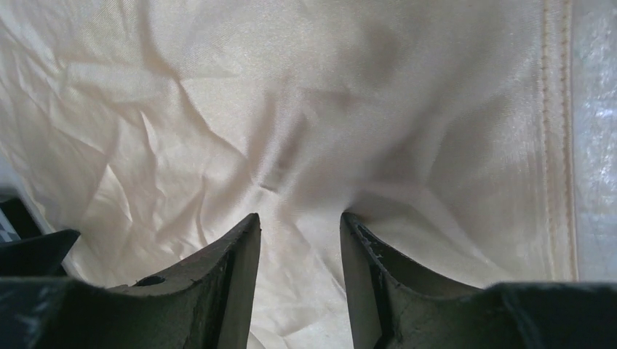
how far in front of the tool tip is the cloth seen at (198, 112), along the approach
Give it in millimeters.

56

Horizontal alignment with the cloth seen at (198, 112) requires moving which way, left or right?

left

